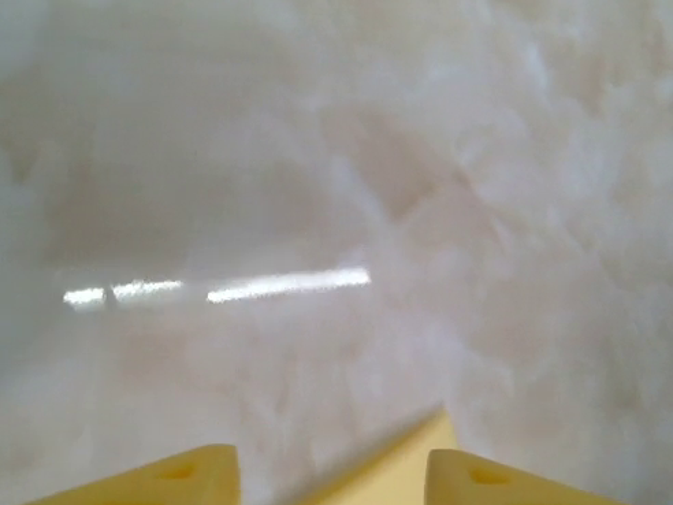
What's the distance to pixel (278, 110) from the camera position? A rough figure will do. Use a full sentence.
Pixel (278, 110) lies at roughly 14 centimetres from the camera.
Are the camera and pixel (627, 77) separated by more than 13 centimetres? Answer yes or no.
Yes
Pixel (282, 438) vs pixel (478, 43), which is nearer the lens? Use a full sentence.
For pixel (282, 438) versus pixel (478, 43), closer to the camera is pixel (282, 438).
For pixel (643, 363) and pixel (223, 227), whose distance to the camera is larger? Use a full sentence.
Seen from the camera, of pixel (643, 363) and pixel (223, 227) the further one is pixel (643, 363).
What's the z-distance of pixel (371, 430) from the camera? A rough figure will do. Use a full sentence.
Relative to the camera, pixel (371, 430) sits at a depth of 16 centimetres.
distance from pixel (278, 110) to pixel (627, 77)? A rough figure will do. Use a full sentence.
As the crow flies, pixel (278, 110) to pixel (627, 77) is 15 centimetres.
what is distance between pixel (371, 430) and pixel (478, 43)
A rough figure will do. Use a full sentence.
The direct distance between pixel (371, 430) and pixel (478, 43) works out to 12 centimetres.
